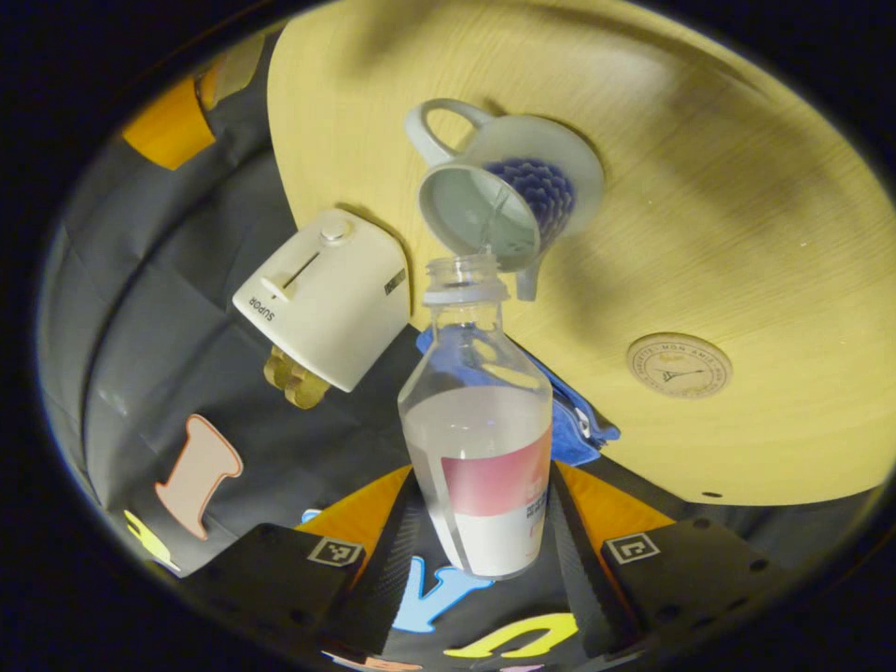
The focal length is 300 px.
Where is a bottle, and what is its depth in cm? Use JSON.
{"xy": [474, 398], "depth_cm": 9.3}
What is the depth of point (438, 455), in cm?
9.1
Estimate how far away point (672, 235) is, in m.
0.140
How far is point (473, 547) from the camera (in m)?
0.102
